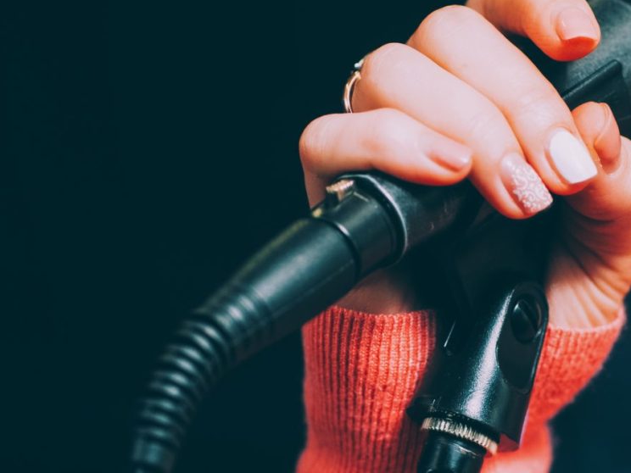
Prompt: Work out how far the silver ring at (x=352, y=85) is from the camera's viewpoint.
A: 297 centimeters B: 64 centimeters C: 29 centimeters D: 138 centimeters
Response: C: 29 centimeters

